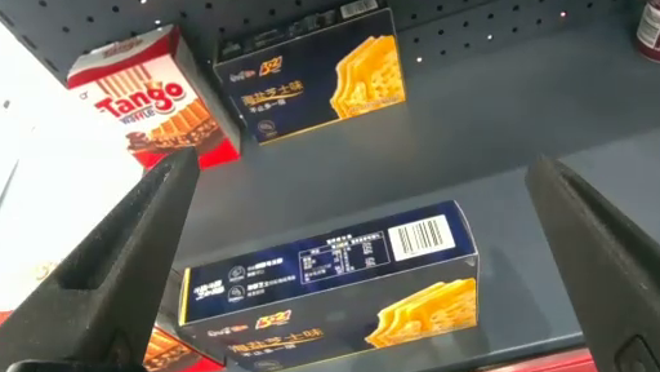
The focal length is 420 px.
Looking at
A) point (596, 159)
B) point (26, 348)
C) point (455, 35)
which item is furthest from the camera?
point (455, 35)

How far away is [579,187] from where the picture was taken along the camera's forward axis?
0.103 m

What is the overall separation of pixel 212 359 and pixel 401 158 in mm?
227

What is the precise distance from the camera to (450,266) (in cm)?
21.4

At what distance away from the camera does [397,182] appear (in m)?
0.376

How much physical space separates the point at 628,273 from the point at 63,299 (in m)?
0.104

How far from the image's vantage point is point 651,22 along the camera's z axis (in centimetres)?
36.7

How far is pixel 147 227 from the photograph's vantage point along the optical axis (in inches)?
3.63

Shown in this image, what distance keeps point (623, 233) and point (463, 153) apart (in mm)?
296

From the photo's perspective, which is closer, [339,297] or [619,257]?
[619,257]

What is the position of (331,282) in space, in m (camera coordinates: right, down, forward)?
(0.001, 0.048, 0.216)

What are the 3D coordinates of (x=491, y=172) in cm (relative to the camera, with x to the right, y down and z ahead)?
(13.4, -1.1, 35.9)

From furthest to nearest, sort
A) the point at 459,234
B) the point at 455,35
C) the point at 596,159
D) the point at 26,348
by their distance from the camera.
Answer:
the point at 455,35 → the point at 596,159 → the point at 459,234 → the point at 26,348

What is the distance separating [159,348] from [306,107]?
25.2 cm

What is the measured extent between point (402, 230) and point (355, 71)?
0.720ft

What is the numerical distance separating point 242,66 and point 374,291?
242 mm

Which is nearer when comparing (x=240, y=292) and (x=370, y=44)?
(x=240, y=292)

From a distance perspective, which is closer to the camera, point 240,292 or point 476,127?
point 240,292

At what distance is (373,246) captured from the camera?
0.223 metres

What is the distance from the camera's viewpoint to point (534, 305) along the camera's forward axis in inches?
11.30

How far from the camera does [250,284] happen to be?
8.88 inches

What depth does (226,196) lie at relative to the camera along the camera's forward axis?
0.416 meters

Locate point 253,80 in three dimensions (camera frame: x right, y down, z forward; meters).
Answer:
(-0.070, -0.095, 0.389)
